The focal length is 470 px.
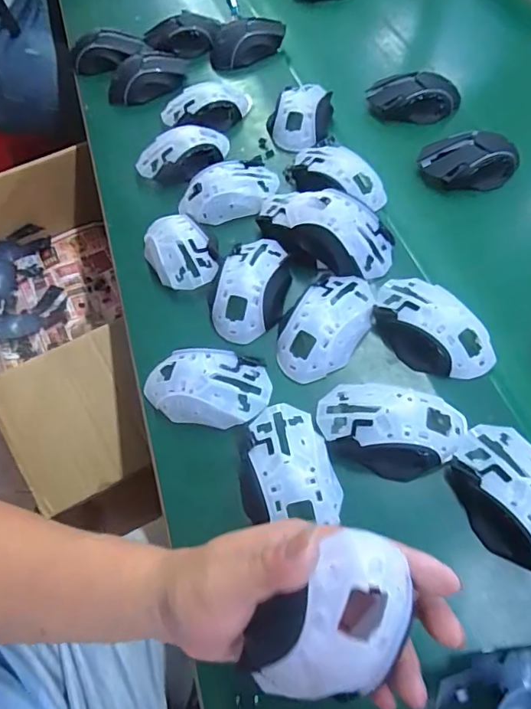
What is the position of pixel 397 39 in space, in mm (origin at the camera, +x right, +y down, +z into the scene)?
(301, -719, 1081)

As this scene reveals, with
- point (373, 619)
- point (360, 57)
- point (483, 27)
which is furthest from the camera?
point (360, 57)

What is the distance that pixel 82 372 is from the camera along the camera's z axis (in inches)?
22.64

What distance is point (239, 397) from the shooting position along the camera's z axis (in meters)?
0.408

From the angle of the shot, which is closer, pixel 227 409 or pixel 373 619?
pixel 373 619

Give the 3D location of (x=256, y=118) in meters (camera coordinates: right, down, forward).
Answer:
(-0.012, -0.310, 0.622)

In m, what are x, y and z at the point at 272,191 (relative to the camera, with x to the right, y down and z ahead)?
(0.008, -0.185, 0.537)

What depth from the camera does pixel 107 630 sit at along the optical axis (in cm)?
29.5

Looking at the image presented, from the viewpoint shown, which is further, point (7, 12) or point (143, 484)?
point (7, 12)

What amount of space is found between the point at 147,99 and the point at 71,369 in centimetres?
38.9

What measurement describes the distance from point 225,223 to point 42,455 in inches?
13.57

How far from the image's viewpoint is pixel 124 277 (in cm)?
52.9

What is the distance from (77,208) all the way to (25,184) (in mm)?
94

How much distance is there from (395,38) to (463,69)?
16.9 centimetres

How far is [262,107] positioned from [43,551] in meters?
0.572

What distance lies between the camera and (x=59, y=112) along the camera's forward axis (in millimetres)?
993

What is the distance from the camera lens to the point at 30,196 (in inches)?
30.90

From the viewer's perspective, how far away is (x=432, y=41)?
105.4cm

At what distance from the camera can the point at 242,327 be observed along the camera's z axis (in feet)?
1.484

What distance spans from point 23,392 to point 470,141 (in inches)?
23.36

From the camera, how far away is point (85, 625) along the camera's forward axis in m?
0.295

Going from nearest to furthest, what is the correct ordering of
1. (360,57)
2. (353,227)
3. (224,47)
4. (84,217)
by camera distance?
(353,227)
(224,47)
(84,217)
(360,57)
